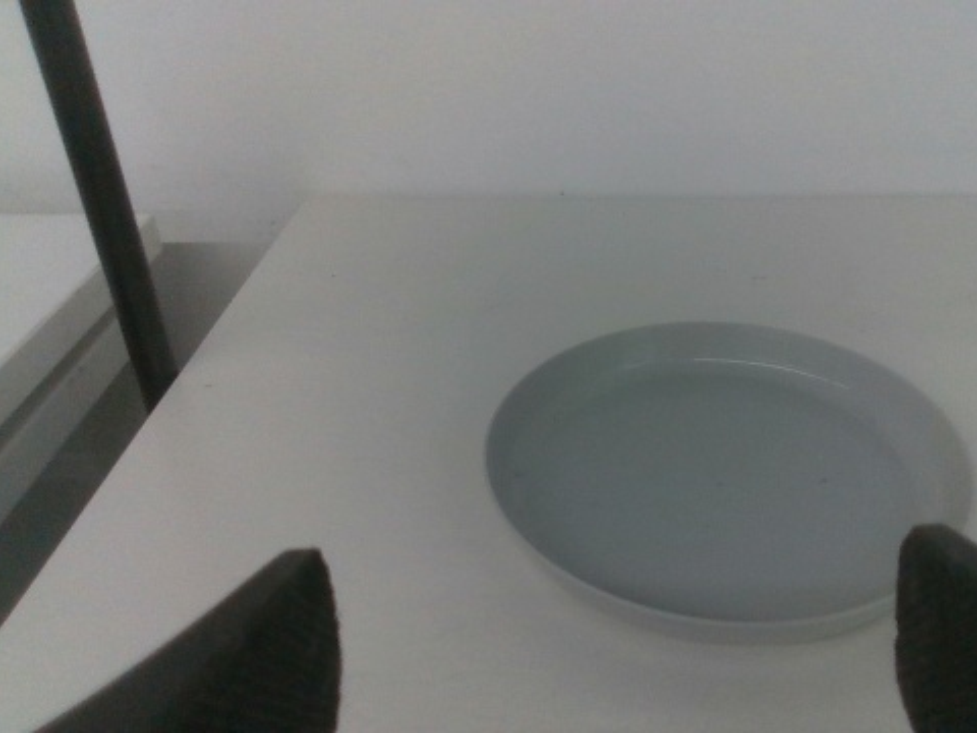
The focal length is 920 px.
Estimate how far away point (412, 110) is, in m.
0.61
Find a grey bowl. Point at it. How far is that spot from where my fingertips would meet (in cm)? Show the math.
Where the fingertips would meet: pixel (626, 606), depth ≈ 11.9 cm
Grey bowl: pixel (729, 479), depth ≈ 37.5 cm
Forward = object depth − fingertip depth = 37.5 − 11.9 = 25.6 cm
Right of the fingertips ≈ 5.1 cm
Down from the fingertips ≈ 1.5 cm
Distance = √(forward² + right² + down²) = √(25.6² + 5.1² + 1.5²) = 26.1 cm
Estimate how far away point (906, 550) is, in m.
0.11
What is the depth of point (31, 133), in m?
0.62
